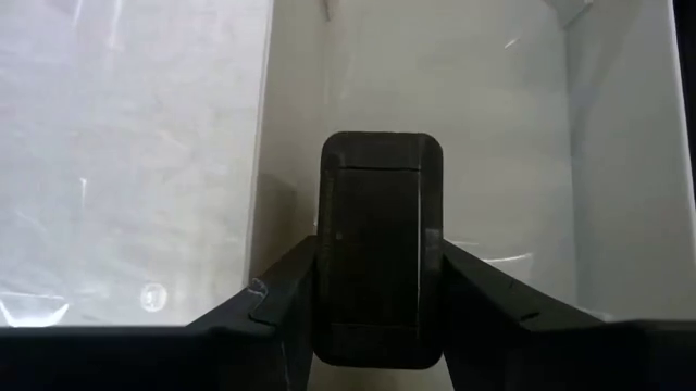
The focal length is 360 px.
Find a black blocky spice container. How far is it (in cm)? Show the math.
Location: (378, 244)
Edges: (377, 133), (377, 367)
Apparent size = 367 - 133 = 234 px
True size ≈ 5.7 cm
Depth = focal length × true size / apparent size = 360 × 5.7 / 234 = 8.8 cm
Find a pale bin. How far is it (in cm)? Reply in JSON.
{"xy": [609, 163], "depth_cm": 15.0}
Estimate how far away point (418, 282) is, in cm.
8.3
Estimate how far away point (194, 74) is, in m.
0.194
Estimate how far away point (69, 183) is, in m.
0.186
